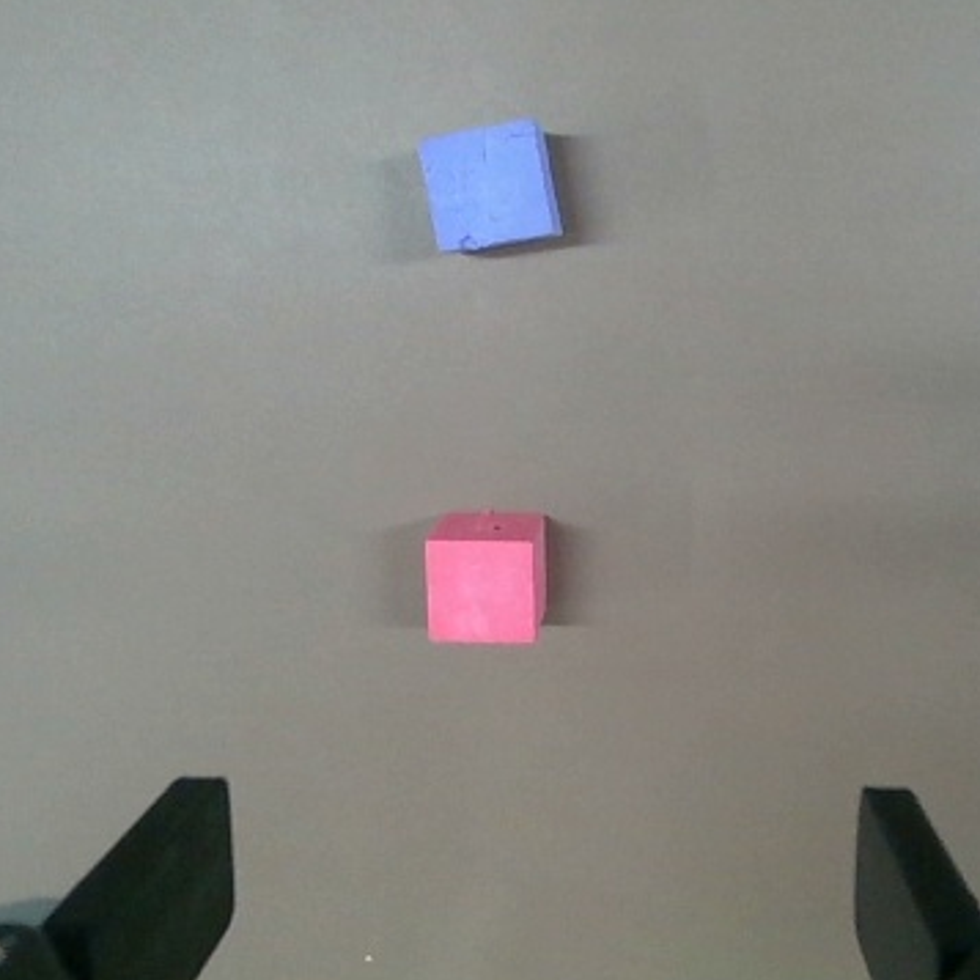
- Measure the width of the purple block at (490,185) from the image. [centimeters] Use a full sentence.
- To grasp the purple block at (490,185), the gripper must open about 6.4 cm.
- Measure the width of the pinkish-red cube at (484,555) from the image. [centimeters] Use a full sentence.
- To grasp the pinkish-red cube at (484,555), the gripper must open about 6.5 cm.
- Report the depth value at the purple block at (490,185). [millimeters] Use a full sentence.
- The purple block at (490,185) is at a depth of 547 mm.
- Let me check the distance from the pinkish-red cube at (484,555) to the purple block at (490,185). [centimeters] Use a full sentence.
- The actual distance between the pinkish-red cube at (484,555) and the purple block at (490,185) is close to 19.8 cm.
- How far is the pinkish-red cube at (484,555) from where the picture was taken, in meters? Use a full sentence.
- The distance from the camera to the pinkish-red cube at (484,555) is 0.583 m.
